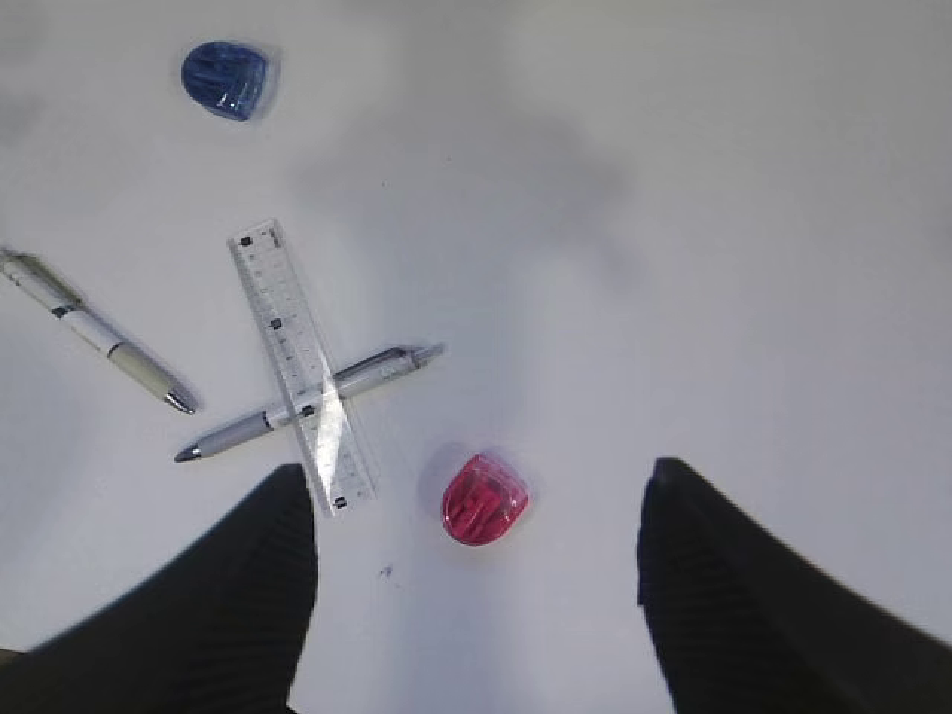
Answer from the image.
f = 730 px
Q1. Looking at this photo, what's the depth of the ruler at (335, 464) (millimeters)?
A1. 385

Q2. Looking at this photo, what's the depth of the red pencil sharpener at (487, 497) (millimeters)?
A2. 365

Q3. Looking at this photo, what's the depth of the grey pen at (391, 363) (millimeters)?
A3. 380

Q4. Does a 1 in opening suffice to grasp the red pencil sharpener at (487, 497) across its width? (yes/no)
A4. no

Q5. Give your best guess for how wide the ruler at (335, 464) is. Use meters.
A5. 0.028

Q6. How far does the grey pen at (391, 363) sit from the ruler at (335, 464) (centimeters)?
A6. 6.2

